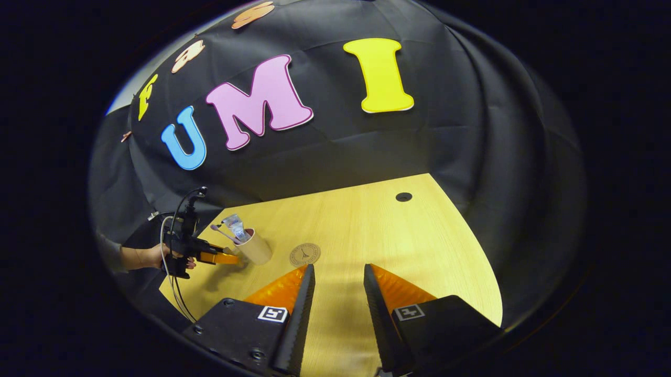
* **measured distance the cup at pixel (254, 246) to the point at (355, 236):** 28.0cm.
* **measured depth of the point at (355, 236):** 43.7cm.
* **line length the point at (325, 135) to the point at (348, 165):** 15.4cm.
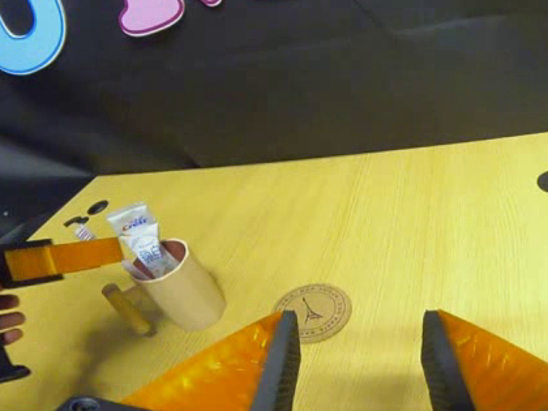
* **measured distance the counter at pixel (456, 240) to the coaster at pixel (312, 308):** 19.0cm.
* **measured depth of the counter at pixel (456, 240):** 46.4cm.
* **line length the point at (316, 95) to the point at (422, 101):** 16.6cm.
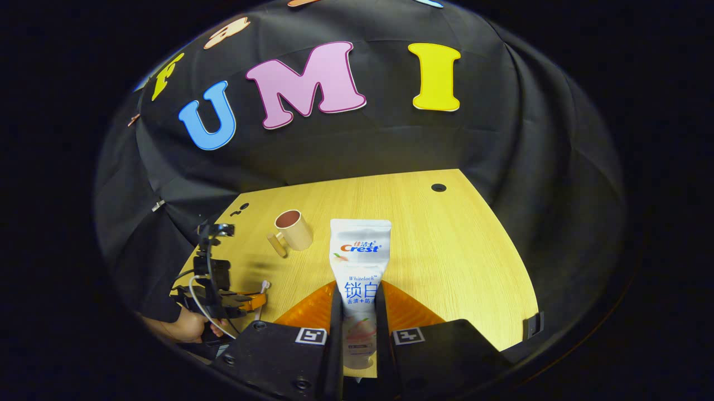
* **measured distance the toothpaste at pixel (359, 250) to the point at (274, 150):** 70.2cm.
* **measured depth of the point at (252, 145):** 62.9cm.
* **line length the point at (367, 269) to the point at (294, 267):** 36.3cm.
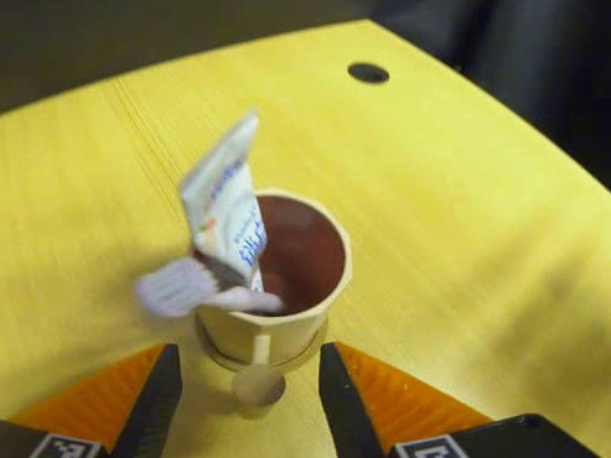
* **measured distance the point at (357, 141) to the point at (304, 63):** 16.2cm.
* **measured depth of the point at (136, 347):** 23.4cm.
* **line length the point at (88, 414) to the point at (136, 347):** 15.5cm.
